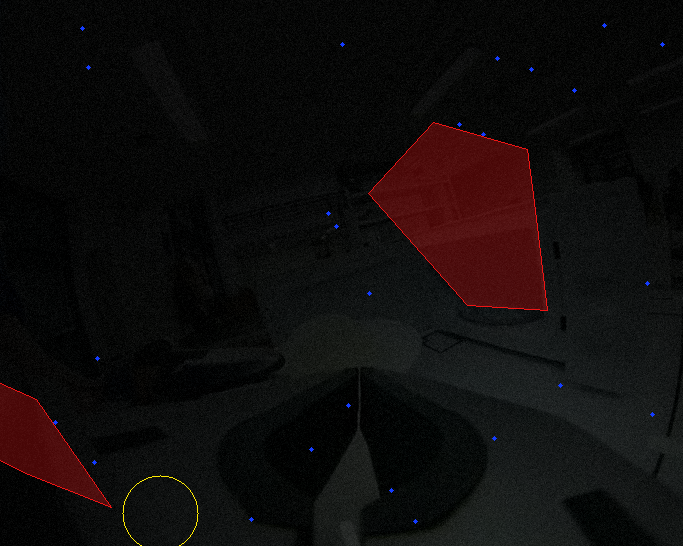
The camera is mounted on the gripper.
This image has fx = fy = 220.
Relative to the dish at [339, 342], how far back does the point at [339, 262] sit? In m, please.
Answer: roughly 0.262m
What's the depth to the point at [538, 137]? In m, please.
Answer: roughly 3.020m
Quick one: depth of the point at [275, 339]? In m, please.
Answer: roughly 0.406m
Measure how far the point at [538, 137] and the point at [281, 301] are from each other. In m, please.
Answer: roughly 5.701m
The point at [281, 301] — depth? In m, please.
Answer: roughly 0.406m
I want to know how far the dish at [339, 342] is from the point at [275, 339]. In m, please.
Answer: roughly 0.270m
